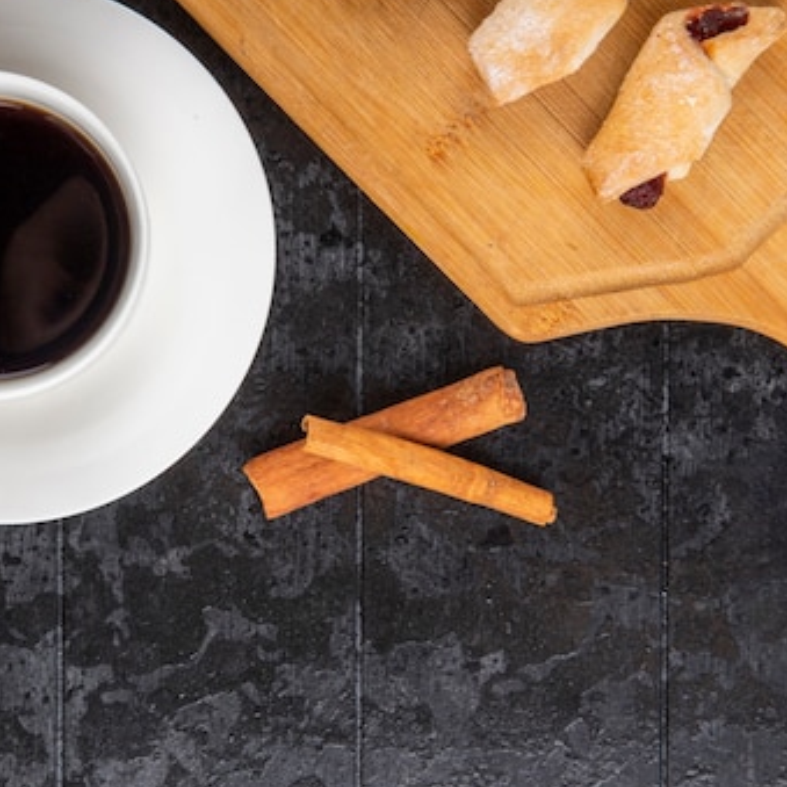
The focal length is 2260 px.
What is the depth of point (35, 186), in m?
0.60
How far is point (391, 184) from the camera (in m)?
0.67
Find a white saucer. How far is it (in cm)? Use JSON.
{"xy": [159, 344], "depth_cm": 62.1}
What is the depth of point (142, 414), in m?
0.62
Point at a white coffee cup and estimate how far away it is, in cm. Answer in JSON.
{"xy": [26, 237], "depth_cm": 61.1}
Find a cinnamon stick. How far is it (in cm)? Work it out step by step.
Position in the image: (402, 419)
Endpoints: (256, 491), (518, 386)
Size in the image = √((518 − 256)² + (491 − 386)²) = 282 px
Actual size ≈ 8.8 cm
Distance from the camera = focal length × actual size / size in the image = 2260 × 8.8 / 282 = 70.5 cm
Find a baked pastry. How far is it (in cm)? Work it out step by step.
Position in the image: (676, 98)
Endpoints: (602, 198), (746, 5)
Size in the image = √((746 − 602)² + (198 − 5)²) = 241 px
Actual size ≈ 6.9 cm
Distance from the camera = focal length × actual size / size in the image = 2260 × 6.9 / 241 = 64.7 cm
